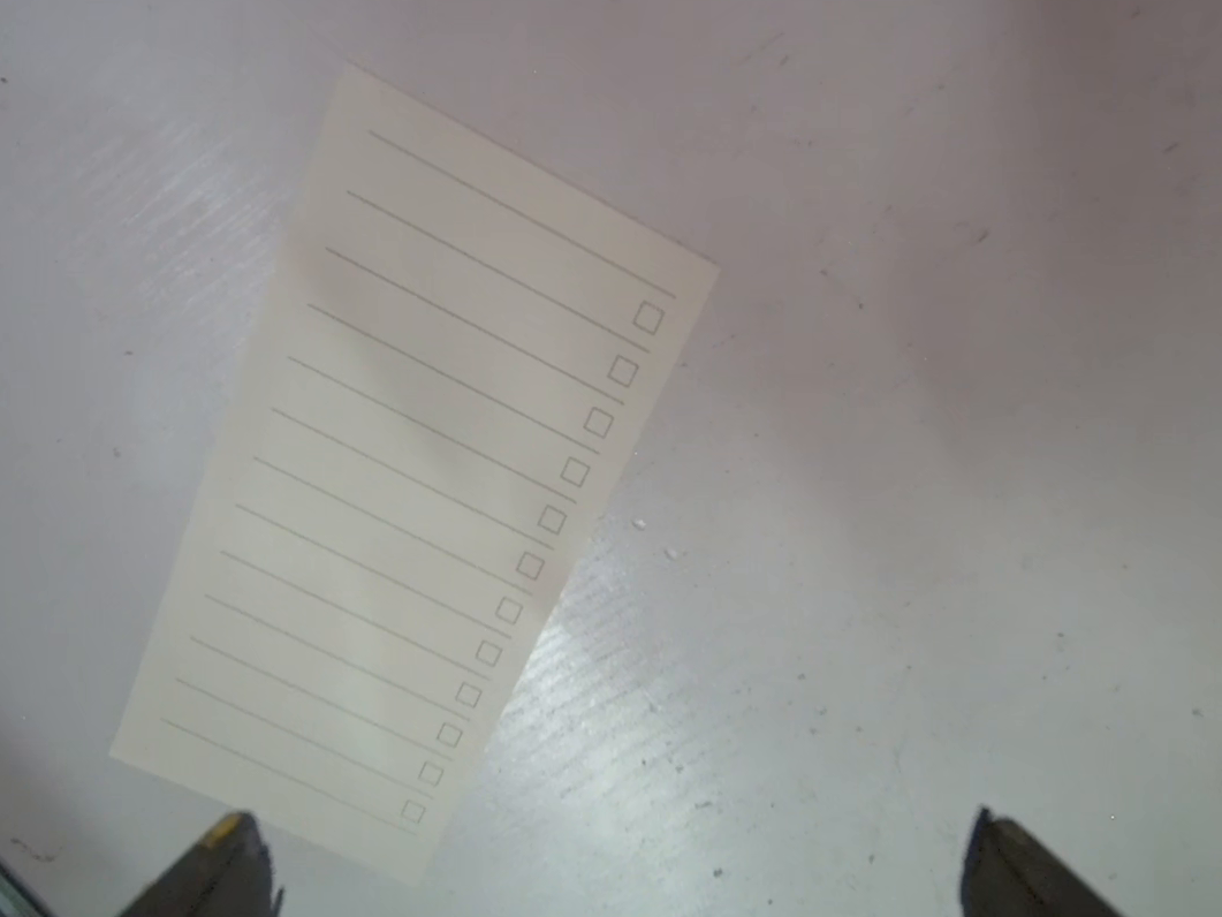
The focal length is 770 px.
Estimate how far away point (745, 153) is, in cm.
12.8
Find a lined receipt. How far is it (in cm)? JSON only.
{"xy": [475, 326], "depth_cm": 13.7}
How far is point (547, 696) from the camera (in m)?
0.155
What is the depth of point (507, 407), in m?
0.140
